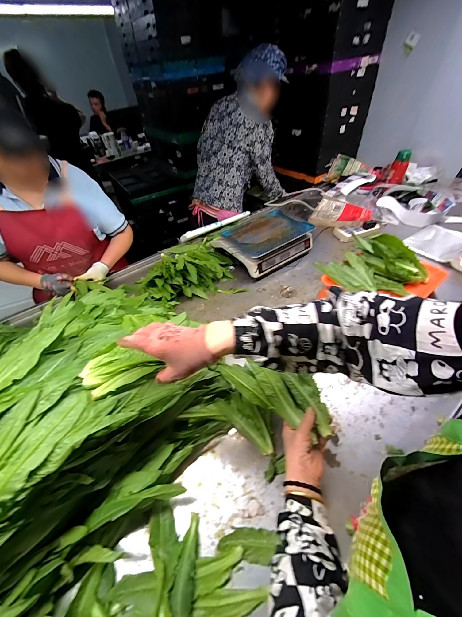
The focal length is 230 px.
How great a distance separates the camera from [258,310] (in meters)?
0.35

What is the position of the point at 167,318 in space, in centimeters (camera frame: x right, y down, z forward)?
(-16.3, 2.5, 60.4)

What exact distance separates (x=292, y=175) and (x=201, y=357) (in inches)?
65.75

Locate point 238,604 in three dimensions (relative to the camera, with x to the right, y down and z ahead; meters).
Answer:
(0.012, 0.461, 0.364)

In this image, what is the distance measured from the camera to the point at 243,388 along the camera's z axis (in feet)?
1.72

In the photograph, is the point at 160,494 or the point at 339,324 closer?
the point at 339,324

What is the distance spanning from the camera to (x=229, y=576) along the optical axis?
0.38 meters

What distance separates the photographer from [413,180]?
48.46 inches

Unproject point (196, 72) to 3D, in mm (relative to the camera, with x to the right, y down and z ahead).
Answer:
(-191, -1312, 1301)

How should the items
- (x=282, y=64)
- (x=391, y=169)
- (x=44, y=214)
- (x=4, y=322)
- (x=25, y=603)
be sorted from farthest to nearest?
(x=391, y=169) → (x=282, y=64) → (x=4, y=322) → (x=44, y=214) → (x=25, y=603)

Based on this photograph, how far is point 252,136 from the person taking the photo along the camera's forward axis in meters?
1.08

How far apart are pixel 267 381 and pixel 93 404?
33.4 cm

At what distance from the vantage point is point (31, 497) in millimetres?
333

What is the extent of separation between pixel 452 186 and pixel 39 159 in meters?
1.72

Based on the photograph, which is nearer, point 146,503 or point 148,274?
point 146,503

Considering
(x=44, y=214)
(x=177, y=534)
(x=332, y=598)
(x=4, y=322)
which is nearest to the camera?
(x=332, y=598)

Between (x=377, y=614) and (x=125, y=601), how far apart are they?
418 millimetres

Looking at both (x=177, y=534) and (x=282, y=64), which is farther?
(x=282, y=64)

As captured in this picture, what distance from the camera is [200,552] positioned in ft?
1.34

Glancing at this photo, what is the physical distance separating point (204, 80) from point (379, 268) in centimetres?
141.4

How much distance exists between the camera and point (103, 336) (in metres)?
0.51

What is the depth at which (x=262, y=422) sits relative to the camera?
1.742ft

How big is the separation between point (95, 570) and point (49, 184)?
3.112 feet
